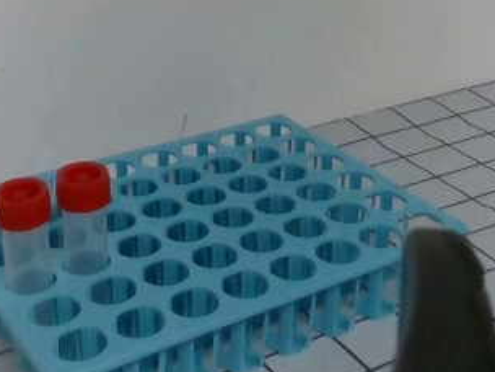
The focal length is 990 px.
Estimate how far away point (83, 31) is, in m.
0.729
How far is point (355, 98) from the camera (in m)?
0.904
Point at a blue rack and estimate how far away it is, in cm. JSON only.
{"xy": [256, 239], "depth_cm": 61.2}
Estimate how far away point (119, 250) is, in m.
0.601
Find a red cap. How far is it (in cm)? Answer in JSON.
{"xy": [82, 181], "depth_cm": 55.2}
